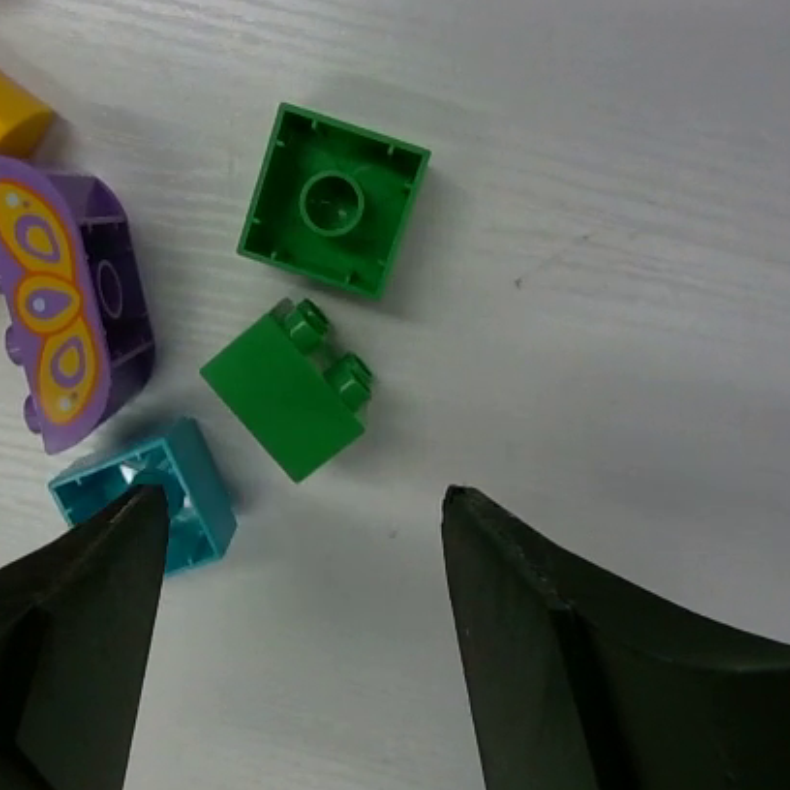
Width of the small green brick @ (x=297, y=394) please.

Around 3.1 cm, I'd say.

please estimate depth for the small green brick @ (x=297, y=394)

The small green brick @ (x=297, y=394) sits about 15.6 cm away.

